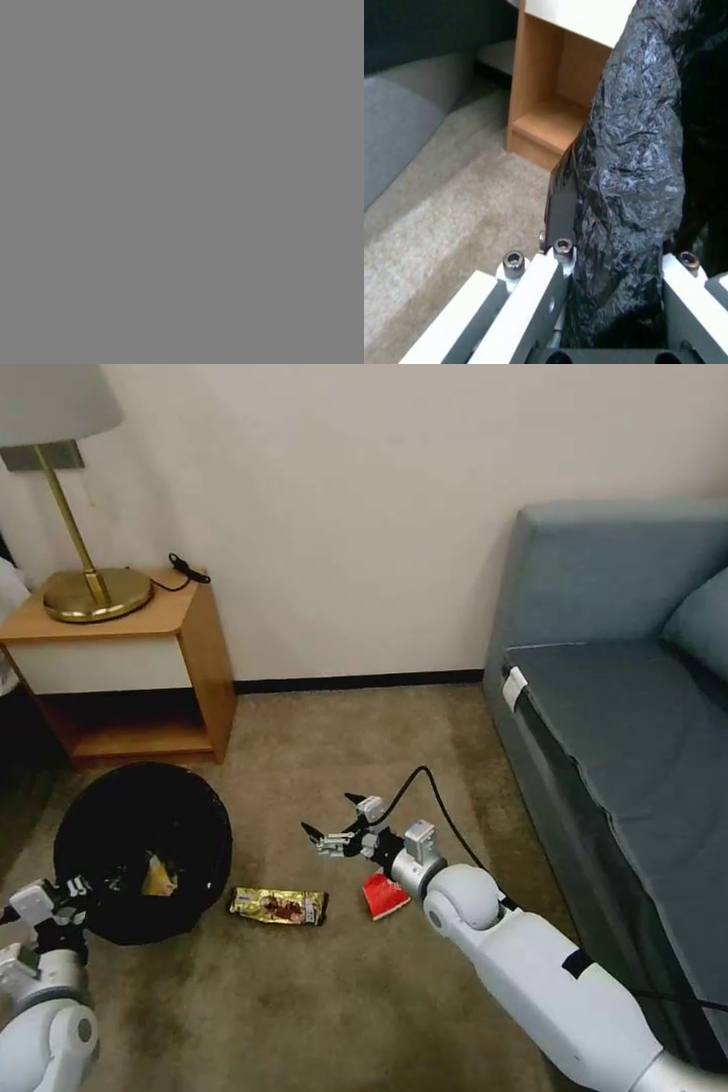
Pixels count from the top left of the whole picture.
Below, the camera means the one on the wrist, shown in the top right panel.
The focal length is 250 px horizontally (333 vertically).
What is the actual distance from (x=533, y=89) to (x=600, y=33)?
0.831 ft

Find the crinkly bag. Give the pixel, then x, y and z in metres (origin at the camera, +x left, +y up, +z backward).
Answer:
(627, 166), at (-0.032, 0.004, -0.094)

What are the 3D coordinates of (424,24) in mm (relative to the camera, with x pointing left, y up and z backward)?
(210, 206, -445)

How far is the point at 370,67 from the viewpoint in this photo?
1.282 feet

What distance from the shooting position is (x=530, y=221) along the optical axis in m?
0.528

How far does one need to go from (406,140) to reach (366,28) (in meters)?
0.204

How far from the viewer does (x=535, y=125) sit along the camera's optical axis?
680 mm

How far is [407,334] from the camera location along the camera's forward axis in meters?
0.339

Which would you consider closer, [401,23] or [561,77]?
[401,23]

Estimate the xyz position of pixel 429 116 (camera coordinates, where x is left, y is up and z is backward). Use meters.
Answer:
(0.283, 0.121, -0.621)

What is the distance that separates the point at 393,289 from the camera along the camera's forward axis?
0.376 metres

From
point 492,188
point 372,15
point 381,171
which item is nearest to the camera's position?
point 372,15

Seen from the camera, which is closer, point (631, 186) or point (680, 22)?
point (631, 186)

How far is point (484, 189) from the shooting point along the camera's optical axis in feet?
1.860

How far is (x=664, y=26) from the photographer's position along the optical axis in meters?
0.115

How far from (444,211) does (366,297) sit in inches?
6.57

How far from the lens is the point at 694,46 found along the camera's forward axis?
141 mm

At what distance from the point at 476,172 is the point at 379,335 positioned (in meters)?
0.320
